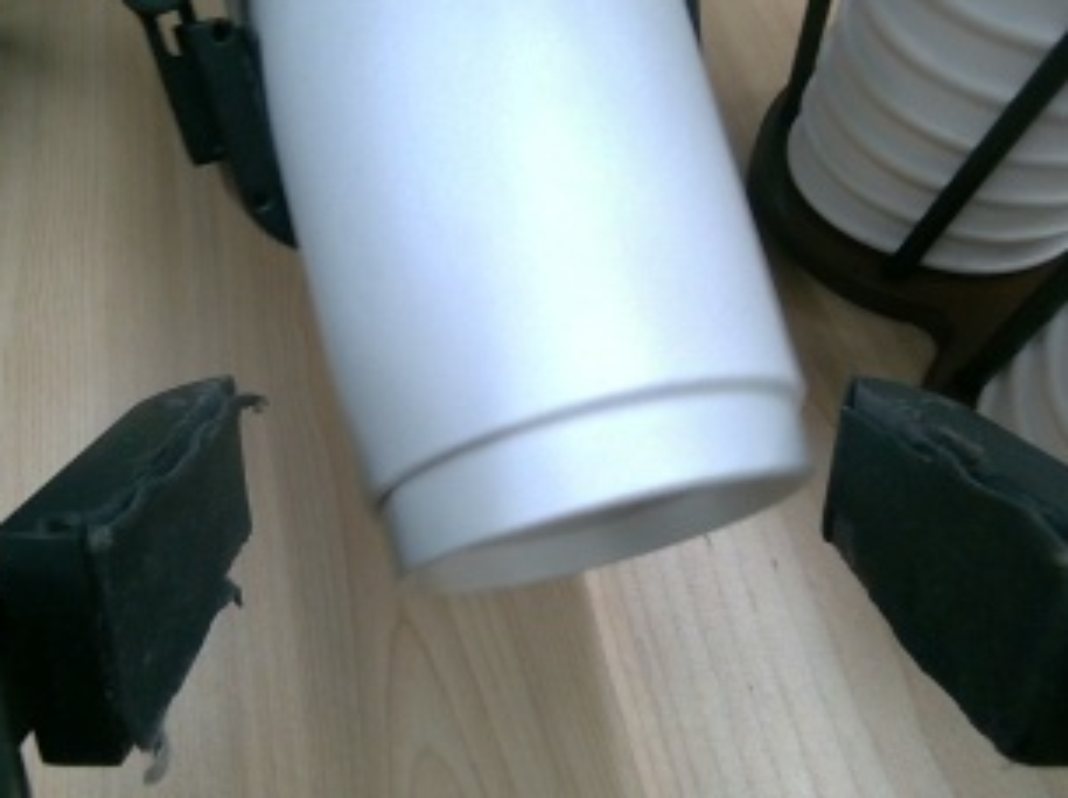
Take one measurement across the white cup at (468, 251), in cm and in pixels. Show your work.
Real size ≈ 6.0 cm
Opposite edges: (312, 296), (733, 176)
Apparent size = sqrt((733 - 312)^2 + (296 - 176)^2) = 438 px
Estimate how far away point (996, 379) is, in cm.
18.5
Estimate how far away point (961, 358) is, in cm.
20.0
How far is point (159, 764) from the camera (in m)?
0.171
